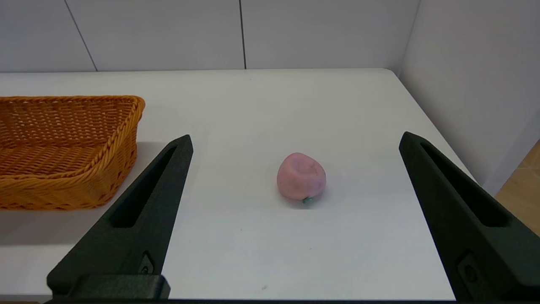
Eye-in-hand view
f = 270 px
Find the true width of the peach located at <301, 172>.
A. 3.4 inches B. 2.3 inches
B
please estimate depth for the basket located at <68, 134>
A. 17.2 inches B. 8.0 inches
A
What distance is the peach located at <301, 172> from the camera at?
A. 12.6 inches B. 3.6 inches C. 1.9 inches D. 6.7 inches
A
